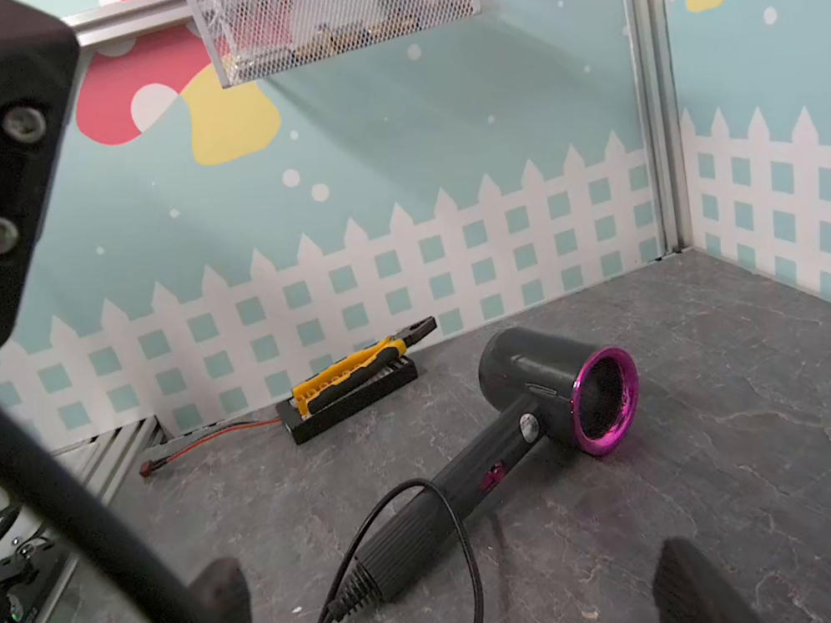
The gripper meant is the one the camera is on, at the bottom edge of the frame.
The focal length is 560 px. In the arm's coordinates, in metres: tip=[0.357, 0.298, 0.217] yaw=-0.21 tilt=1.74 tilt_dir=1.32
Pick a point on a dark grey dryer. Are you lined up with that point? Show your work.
Dark grey dryer: at (556, 385)
Going straight down, the gripper lands: below the picture
Offset right in the picture ≈ 0.055 m
Offset up in the picture ≈ 0.295 m
Picture right, in the arm's axes = (cos(yaw), sin(yaw)) = (cos(-0.21), sin(-0.21)) = (0.978, -0.208)
Picture up, in the arm's axes = (-sin(yaw), cos(yaw)) = (0.208, 0.978)
Move = offset right × picture right + offset up × picture up = 0.055 × (0.978, -0.208) + 0.295 × (0.208, 0.978) = (0.115, 0.277) m
New position = tip + move = (0.357, 0.298) + (0.115, 0.277) = (0.472, 0.575) m
Length of the move = √(0.115² + 0.277²) = 0.300 m
Lined up (within 0.02 m)? 0.300 ≥ 0.02, so no
